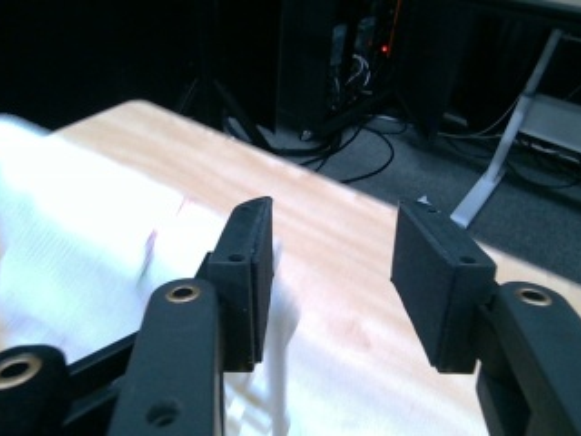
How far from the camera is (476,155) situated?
1758 millimetres

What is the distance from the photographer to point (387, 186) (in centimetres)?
155.0

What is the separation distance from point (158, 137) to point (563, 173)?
177.4 centimetres

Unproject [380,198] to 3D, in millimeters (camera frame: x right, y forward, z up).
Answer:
(342, 1488, 72)

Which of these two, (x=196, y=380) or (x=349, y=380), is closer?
(x=196, y=380)

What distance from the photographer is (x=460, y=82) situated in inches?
73.22

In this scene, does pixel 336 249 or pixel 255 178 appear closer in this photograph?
pixel 336 249

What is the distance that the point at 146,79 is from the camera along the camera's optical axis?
4.624ft

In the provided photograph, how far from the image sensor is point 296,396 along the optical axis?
285 millimetres

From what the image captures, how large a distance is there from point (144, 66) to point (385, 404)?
1403 mm

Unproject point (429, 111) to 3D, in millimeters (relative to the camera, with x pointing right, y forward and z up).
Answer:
(553, 1548, 422)

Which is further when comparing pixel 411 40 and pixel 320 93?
pixel 411 40

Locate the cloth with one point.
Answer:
(73, 218)

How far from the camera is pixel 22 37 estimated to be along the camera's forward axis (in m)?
1.072

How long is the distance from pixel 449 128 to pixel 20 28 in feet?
5.708

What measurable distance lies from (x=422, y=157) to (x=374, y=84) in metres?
0.440

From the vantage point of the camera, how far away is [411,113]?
1.741 metres

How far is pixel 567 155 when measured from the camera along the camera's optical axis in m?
1.727
